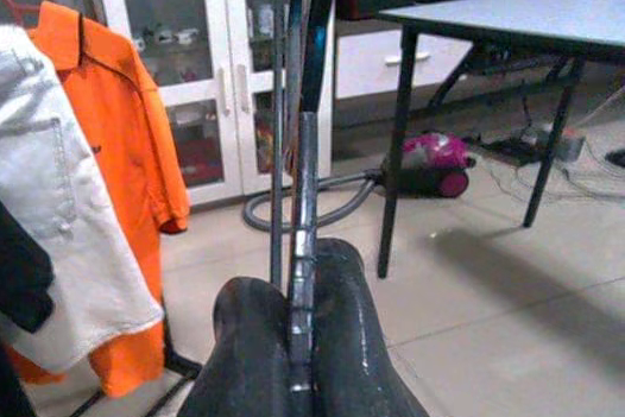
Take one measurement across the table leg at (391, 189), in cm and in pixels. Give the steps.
Actual span ≈ 60.9 cm
Opposite edges: (382, 277), (410, 28)
Span in the image = √((410 - 382)² + (277 - 28)²) = 251 px
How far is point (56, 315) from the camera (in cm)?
65.5
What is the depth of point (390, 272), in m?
1.328
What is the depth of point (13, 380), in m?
0.610
